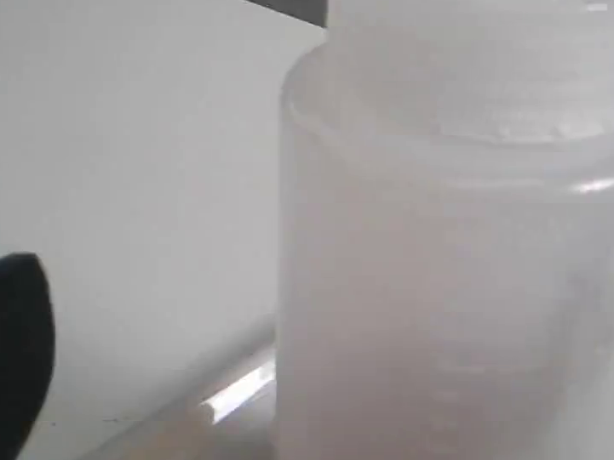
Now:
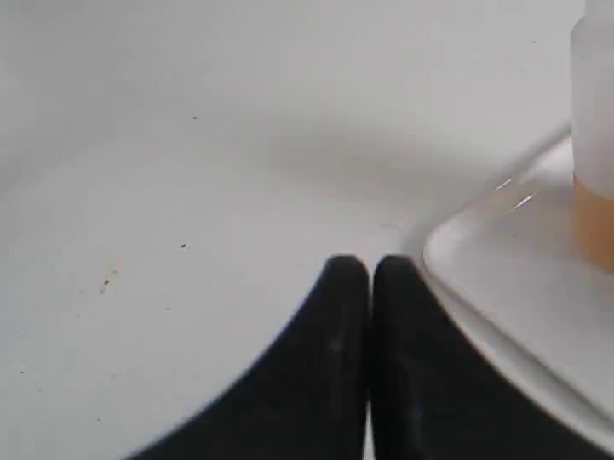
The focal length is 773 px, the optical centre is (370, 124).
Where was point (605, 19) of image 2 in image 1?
[380, 15]
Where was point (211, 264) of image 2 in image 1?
out of view
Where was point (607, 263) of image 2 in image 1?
out of view
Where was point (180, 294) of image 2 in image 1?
out of view
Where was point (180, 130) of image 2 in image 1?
out of view
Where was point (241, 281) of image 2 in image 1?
out of view
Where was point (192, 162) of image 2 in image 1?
out of view
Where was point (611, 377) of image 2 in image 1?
out of view
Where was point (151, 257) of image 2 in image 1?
out of view
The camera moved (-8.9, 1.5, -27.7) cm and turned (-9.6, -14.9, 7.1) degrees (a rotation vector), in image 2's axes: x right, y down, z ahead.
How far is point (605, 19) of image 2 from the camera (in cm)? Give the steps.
Match in image 1: (380, 15)
Lens distortion: small
Without the rotation = (380, 15) rotated by (9.6, 14.9, -7.1) degrees = (568, -142)
Parallax in y = -142 - 19 = -161 px
Pixels from centre = -142 - 124 = -266 px
Depth = (focal length * move down - pixels from centre * move ahead) / parallax = (773 * 1.5 - (-266) * (-27.7)) / (-161) = (1159.5 - 7368.2) / (-161) = -6208.7 / (-161) = 38.6 cm
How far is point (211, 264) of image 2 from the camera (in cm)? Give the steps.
Match in image 1: out of view, so can't triangulate
Depth ≈ 53.3 cm
